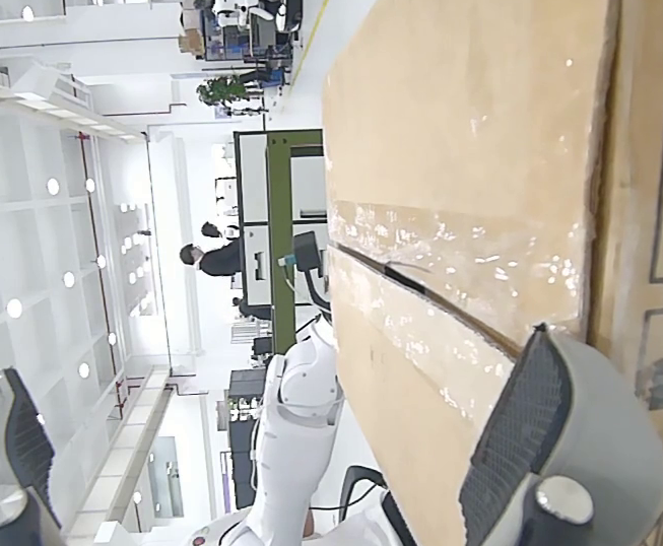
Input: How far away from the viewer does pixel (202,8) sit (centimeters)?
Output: ~519.9cm
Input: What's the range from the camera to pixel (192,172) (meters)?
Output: ~6.483m
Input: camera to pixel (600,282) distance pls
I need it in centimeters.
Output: ~9.7cm
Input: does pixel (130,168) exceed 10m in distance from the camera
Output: no
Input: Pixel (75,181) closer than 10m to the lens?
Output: yes
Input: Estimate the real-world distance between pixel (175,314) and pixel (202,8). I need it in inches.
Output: ~143.5in
